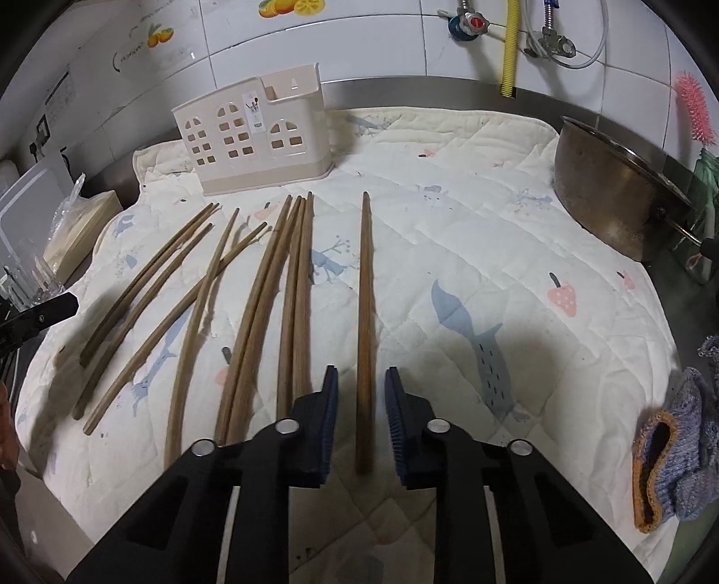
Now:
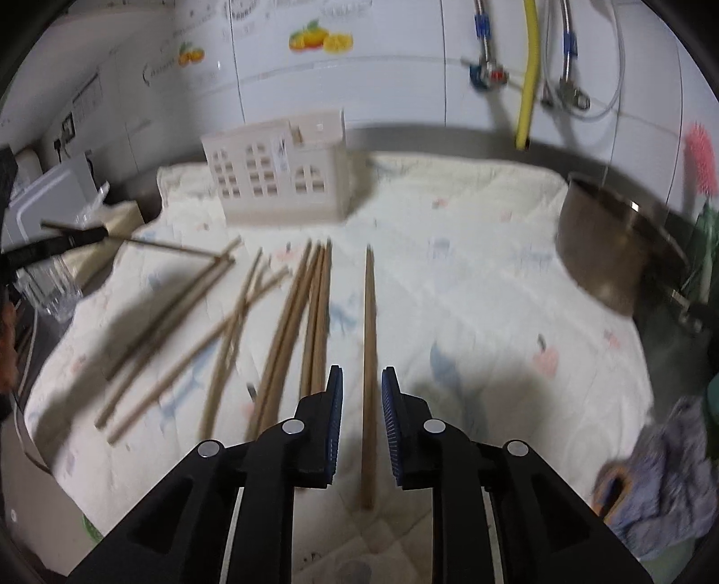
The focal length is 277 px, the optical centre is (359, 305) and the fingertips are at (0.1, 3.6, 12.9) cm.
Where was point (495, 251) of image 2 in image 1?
[491, 194]
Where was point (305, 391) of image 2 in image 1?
[286, 347]
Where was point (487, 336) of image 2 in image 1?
[493, 274]
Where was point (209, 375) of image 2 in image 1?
[181, 343]
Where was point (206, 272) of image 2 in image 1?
[180, 240]
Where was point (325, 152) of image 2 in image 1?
[300, 104]
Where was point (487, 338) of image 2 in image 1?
[493, 276]
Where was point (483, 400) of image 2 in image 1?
[498, 340]
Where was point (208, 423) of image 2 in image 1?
[180, 394]
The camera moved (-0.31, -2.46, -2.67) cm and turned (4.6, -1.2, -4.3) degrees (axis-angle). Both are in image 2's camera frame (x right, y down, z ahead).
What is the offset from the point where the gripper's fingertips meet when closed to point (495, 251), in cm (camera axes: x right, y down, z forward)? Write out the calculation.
In image 1: (491, 194)
Lens distortion: too large to triangulate
Depth ≈ 27.9 cm
Right of the camera ≈ 15.3 cm
Down from the camera ≈ -6.1 cm
From the fingertips = (right, down, depth) - fingertips = (15.3, -6.1, 27.9) - (0.1, 3.6, 12.9) = (15.2, -9.7, 15.0) cm
If I closed now, would that point be between the fingertips? no
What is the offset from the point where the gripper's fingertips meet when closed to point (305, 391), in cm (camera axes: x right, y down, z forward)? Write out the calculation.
In image 1: (286, 347)
Lens distortion: too large to triangulate
Depth ≈ 17.0 cm
Right of the camera ≈ -3.5 cm
Down from the camera ≈ 5.6 cm
From the fingertips = (right, down, depth) - fingertips = (-3.5, 5.6, 17.0) - (0.1, 3.6, 12.9) = (-3.6, 2.0, 4.1) cm
If I closed now, would that point be between the fingertips? no
